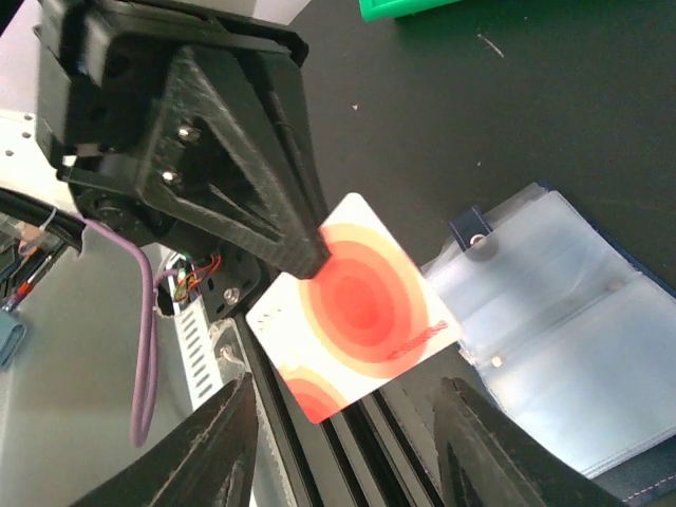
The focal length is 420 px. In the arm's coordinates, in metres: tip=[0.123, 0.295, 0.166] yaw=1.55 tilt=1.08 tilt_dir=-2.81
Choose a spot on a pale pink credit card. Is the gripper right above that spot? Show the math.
Pale pink credit card: at (341, 332)
Spot straight below the gripper: (513, 450)
Gap right in the image ≈ -0.024 m
Gap up in the image ≈ 0.031 m
Image right, in the arm's axes = (cos(yaw), sin(yaw)) = (cos(1.55), sin(1.55)) = (0.021, 1.000)
Image up, in the arm's axes = (-sin(yaw), cos(yaw)) = (-1.000, 0.021)
Move = gap right × image right + gap up × image up = -0.024 × (0.021, 1.000) + 0.031 × (-1.000, 0.021) = (-0.032, -0.023) m
Target = tip + move = (0.123, 0.295) + (-0.032, -0.023) = (0.091, 0.272) m
Length of the move = √((-0.032)² + (-0.023)²) = 0.039 m
Lined up (within 0.02 m)? 0.039 ≥ 0.02, so no
